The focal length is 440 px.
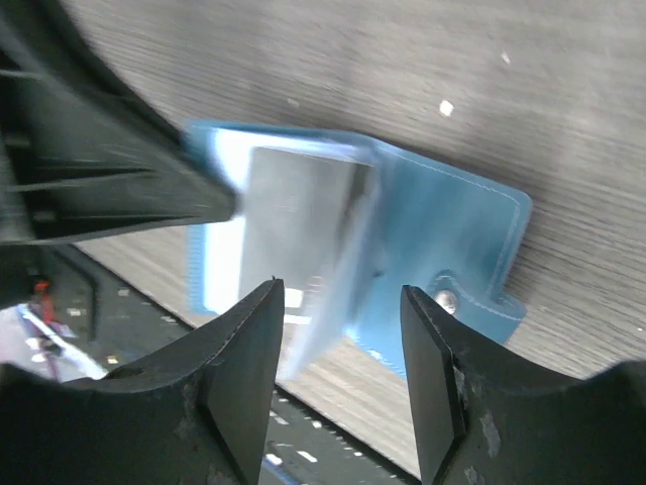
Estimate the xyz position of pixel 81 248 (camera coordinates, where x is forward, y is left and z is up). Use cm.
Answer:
(38.4, 20.7, -0.5)

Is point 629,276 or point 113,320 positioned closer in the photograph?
point 629,276

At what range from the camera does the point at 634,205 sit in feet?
0.492

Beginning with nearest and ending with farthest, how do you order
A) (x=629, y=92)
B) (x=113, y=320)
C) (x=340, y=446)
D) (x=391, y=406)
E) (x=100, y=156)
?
(x=629, y=92) → (x=100, y=156) → (x=391, y=406) → (x=340, y=446) → (x=113, y=320)

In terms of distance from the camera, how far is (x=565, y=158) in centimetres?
15.9

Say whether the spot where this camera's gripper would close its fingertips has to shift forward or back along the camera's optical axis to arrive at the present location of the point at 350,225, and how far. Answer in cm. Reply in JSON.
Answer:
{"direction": "forward", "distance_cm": 2.9}

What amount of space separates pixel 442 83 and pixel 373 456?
0.207 meters

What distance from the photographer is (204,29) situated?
0.801 feet

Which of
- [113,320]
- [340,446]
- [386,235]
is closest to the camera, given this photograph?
[386,235]

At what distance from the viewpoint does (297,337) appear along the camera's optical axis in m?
0.183

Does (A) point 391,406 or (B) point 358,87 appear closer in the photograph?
(B) point 358,87

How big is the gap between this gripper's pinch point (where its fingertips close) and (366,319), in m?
0.068

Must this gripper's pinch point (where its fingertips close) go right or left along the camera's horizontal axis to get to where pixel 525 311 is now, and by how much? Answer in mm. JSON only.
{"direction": "right", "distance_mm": 74}

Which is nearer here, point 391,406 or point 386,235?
point 386,235

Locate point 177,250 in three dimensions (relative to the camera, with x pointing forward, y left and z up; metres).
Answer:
(0.308, 0.101, -0.005)

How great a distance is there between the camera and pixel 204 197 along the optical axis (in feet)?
0.606

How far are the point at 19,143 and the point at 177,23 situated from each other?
0.442 ft

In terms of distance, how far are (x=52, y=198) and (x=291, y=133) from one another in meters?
0.096

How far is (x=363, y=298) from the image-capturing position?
0.207 m

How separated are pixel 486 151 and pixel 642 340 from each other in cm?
9.4

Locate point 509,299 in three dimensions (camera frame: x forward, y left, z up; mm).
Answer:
(173, -76, -23)

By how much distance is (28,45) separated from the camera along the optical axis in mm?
141

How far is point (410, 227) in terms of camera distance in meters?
0.183

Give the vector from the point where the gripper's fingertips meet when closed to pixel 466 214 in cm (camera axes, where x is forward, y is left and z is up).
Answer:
(1.9, -5.1, 2.8)

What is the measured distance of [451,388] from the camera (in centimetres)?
7.5

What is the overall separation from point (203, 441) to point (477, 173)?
0.150 metres

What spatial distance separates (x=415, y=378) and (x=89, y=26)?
1.042 feet
